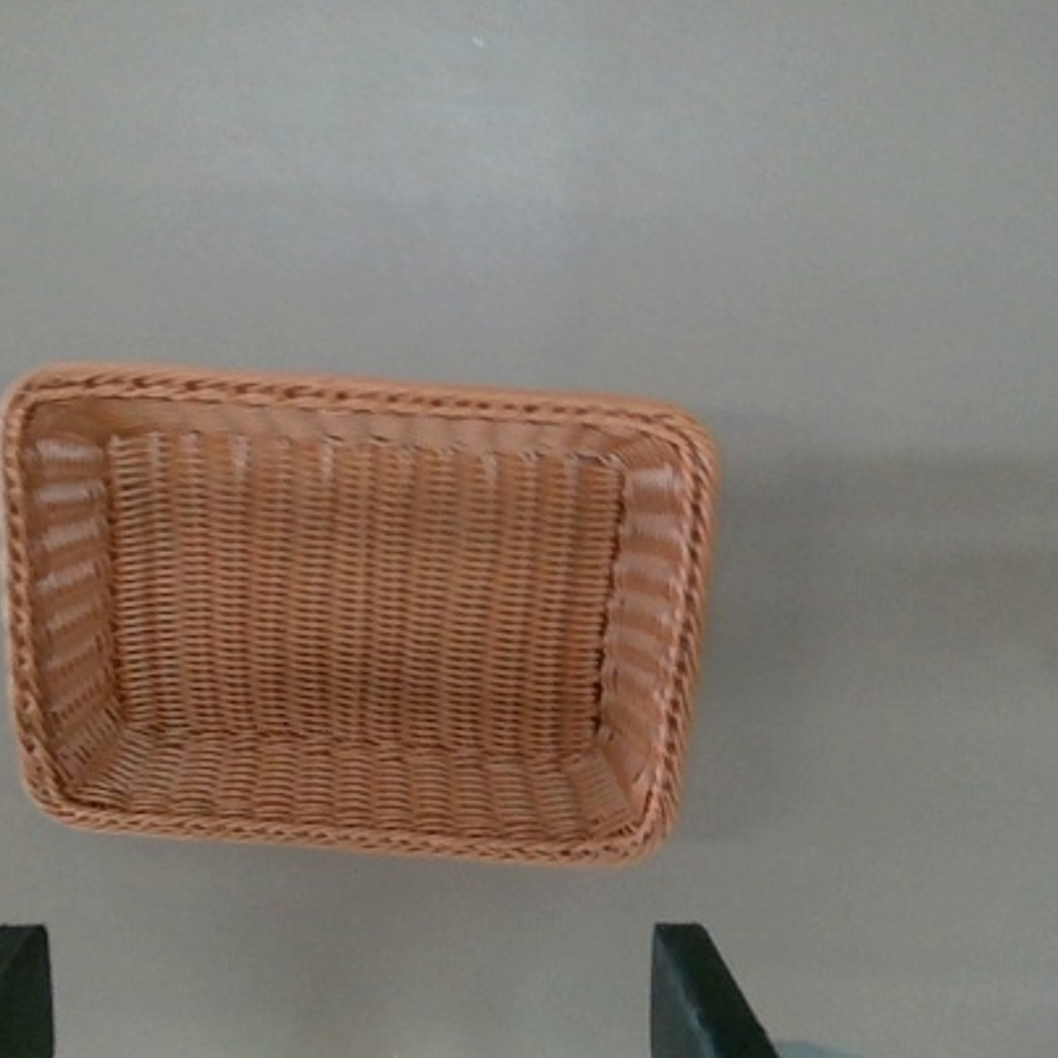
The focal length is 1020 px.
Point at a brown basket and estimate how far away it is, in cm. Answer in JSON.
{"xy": [353, 615], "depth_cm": 55.9}
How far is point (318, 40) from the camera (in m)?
0.490
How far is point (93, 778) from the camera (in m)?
0.550
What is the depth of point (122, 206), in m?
0.514
